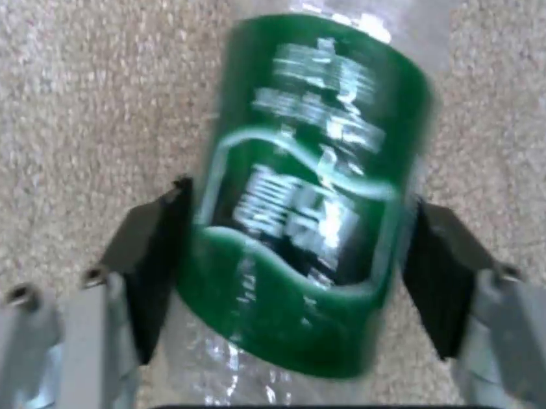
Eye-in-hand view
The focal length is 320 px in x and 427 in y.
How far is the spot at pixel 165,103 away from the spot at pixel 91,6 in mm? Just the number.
42

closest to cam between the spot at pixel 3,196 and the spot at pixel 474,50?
spot at pixel 3,196

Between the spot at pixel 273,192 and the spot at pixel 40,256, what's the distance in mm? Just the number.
99

